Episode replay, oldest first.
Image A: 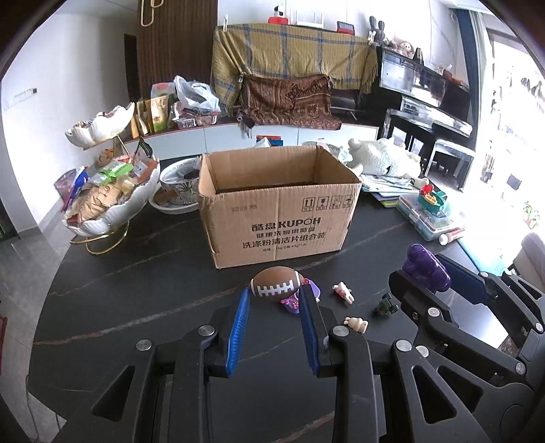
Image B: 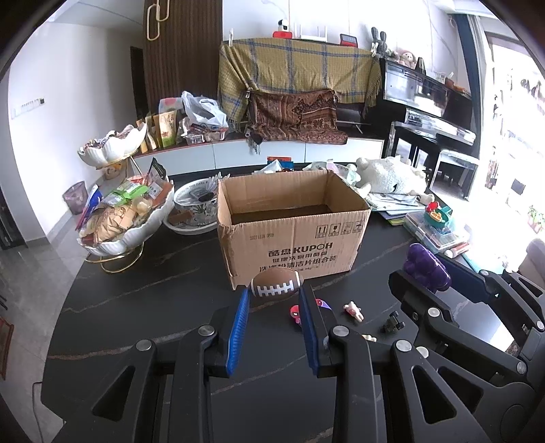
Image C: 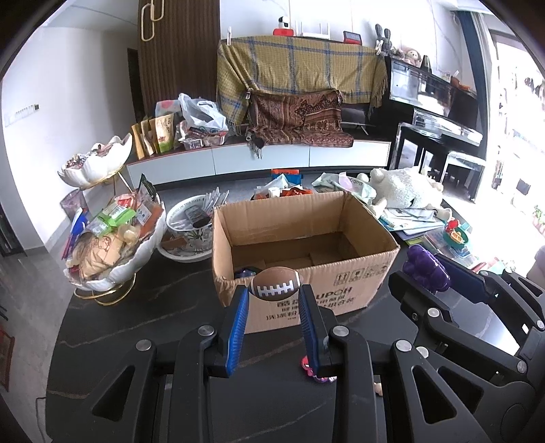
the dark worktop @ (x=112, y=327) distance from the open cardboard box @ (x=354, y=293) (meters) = 0.450
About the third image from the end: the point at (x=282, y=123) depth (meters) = 1.282
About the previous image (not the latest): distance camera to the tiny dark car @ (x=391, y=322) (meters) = 0.279
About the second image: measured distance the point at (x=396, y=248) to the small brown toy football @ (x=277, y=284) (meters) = 0.442
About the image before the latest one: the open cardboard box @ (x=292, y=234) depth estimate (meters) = 0.301
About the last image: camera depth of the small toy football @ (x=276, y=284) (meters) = 0.117
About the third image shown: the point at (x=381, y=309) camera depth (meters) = 0.330
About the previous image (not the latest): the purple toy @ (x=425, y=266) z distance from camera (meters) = 0.102
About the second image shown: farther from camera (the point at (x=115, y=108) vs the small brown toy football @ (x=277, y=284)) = point at (x=115, y=108)
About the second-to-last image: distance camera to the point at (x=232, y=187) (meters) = 0.386
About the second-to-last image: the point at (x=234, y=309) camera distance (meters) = 0.098
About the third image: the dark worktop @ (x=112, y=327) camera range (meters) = 0.301
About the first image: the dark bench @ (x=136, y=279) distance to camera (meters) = 0.329
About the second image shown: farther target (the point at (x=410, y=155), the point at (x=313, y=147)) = point at (x=410, y=155)
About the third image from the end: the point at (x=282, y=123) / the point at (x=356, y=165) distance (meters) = 0.945
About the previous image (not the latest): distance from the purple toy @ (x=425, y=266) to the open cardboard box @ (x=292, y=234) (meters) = 0.210
